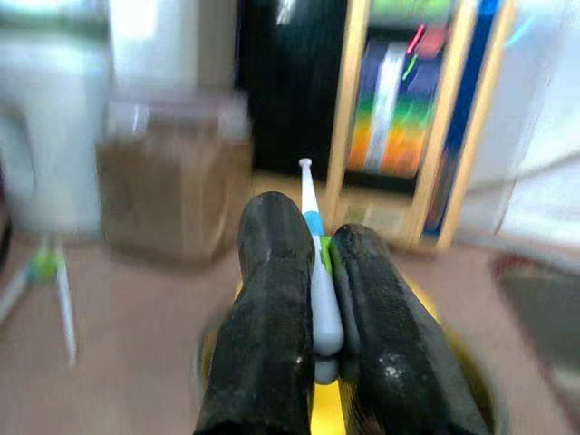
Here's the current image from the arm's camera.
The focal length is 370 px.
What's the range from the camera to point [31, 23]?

Roughly 29.7cm.

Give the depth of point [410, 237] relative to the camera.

Roughly 36.6cm.

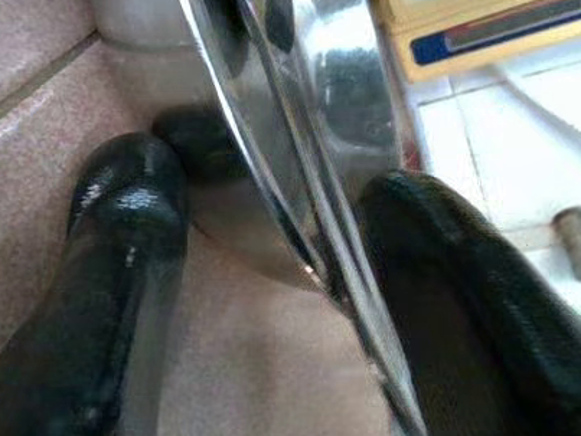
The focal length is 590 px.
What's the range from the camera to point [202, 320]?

Roughly 12.6cm.

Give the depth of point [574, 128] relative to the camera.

Roughly 51.3cm.

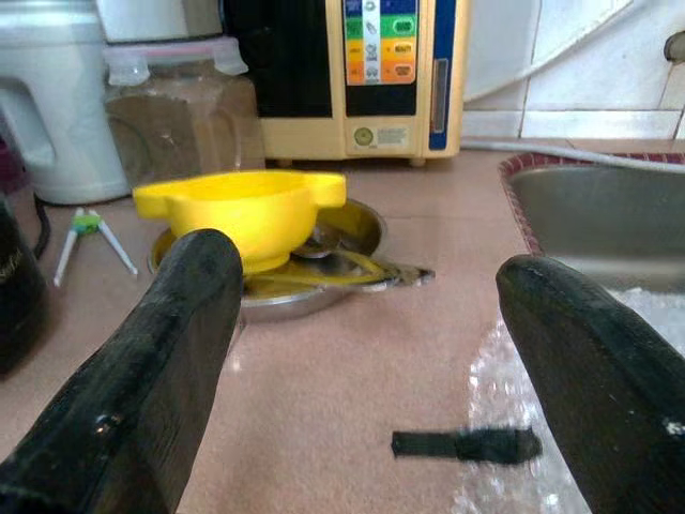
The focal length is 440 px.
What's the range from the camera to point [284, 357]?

Roughly 24.1cm.

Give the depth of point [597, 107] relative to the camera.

Roughly 55.5cm.

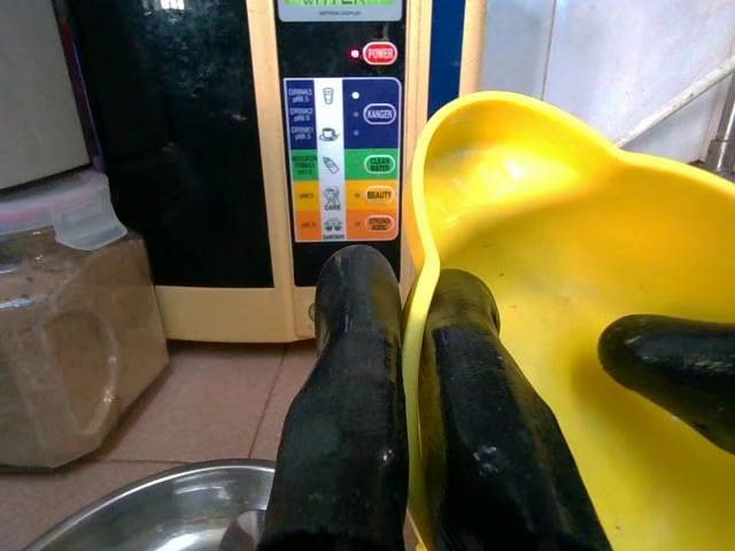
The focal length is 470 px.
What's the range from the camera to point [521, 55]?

Roughly 42.3cm.

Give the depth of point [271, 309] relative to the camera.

Roughly 31.9cm.

